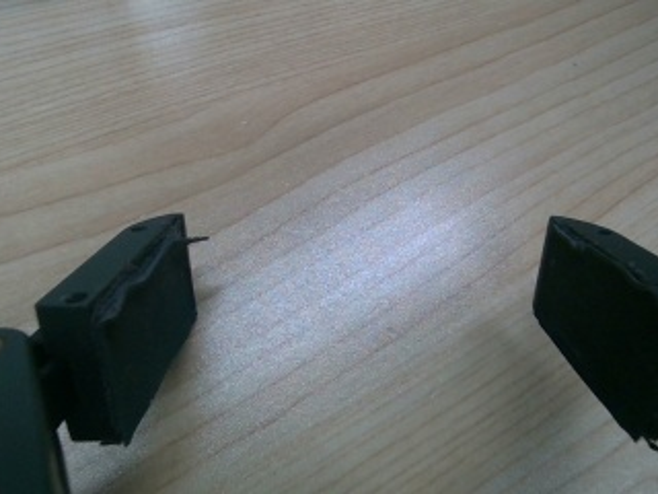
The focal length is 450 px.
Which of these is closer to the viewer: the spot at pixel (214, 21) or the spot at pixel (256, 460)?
It looks like the spot at pixel (256, 460) is nearer.
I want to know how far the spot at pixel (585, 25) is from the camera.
It's about 17 centimetres away.
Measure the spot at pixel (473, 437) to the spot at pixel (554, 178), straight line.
Best guess: 8 centimetres.
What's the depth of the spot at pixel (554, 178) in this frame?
Its depth is about 13 centimetres.
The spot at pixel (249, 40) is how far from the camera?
It's 14 centimetres away.
